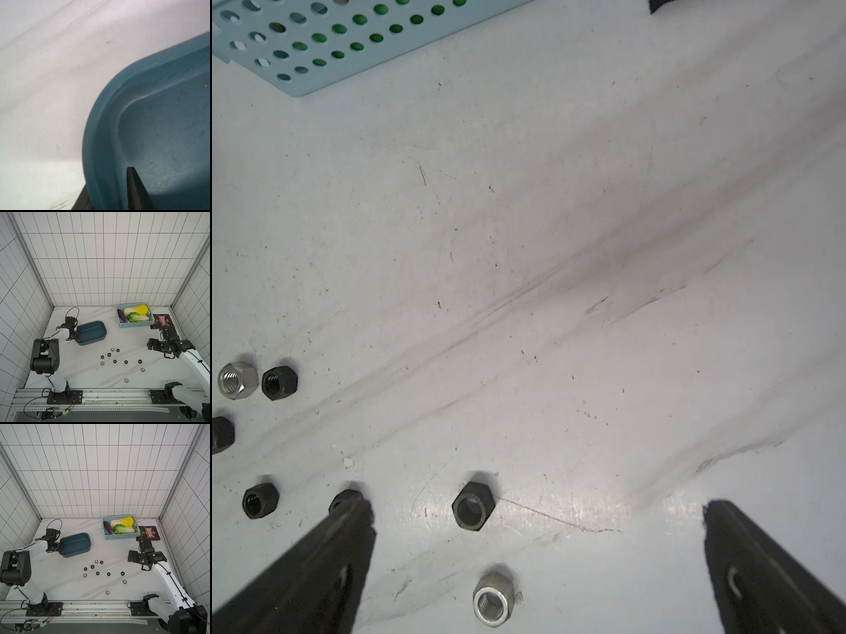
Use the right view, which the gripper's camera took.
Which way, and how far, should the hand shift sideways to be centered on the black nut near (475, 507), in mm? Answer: Left by 44 millimeters.
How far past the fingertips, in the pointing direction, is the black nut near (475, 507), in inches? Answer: 3.7 inches.
